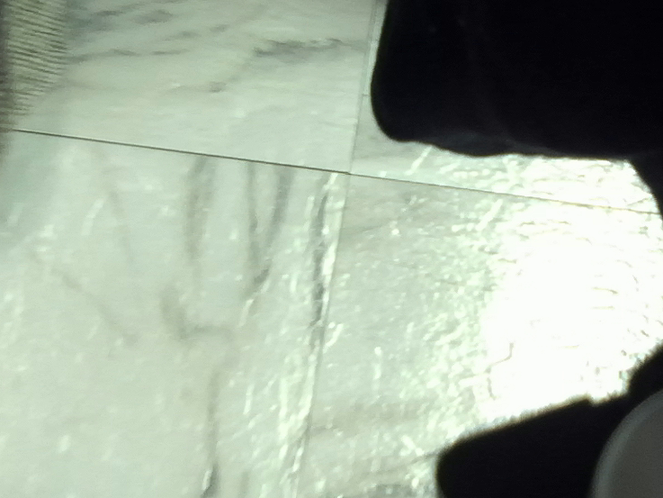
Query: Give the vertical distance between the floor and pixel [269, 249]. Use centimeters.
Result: ~0.0 cm.
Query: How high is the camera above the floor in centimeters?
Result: ~30.8 cm.
